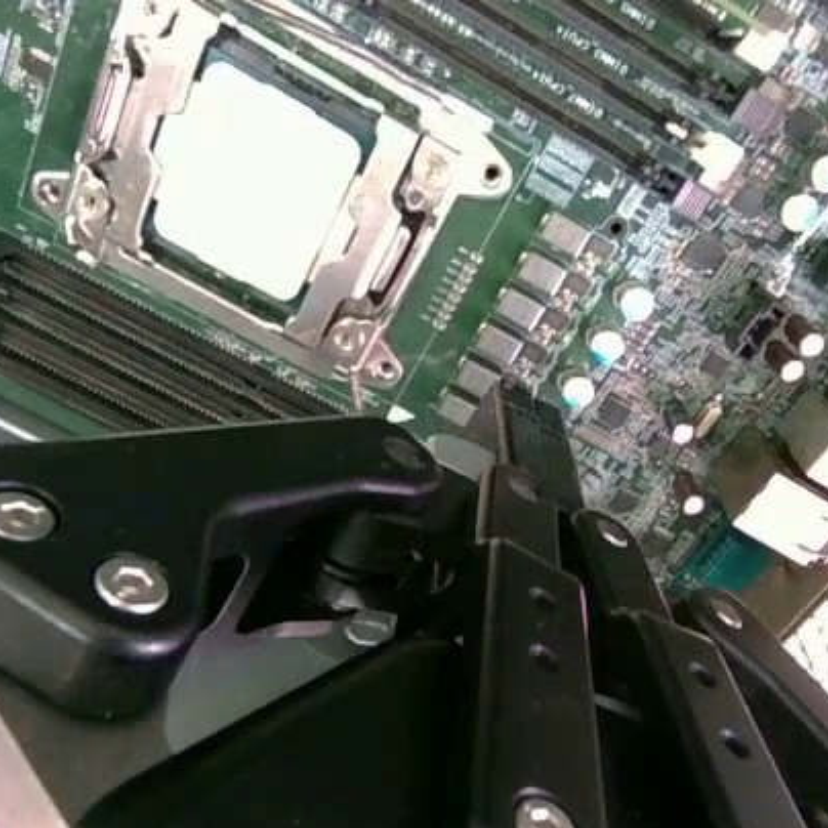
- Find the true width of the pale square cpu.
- 4.3 centimetres.
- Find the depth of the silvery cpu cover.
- 19.1 centimetres.
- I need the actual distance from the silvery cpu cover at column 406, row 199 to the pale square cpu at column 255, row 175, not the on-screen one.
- 3.5 centimetres.
